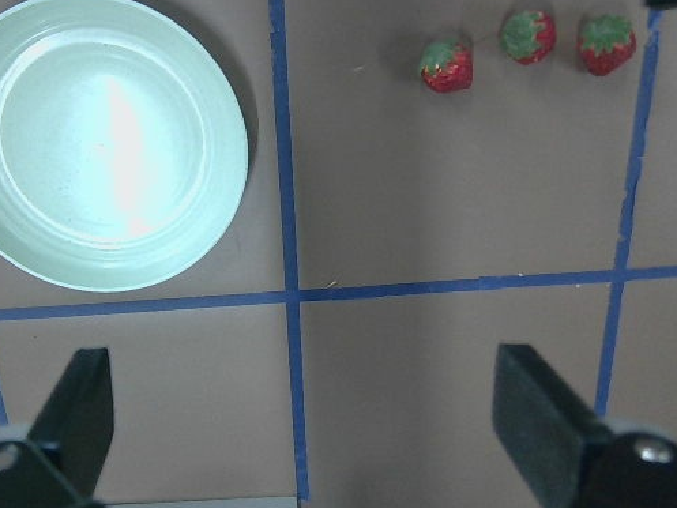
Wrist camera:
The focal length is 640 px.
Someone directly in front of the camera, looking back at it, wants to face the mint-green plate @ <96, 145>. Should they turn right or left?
right
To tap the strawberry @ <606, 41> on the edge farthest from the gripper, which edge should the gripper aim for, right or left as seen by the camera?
right
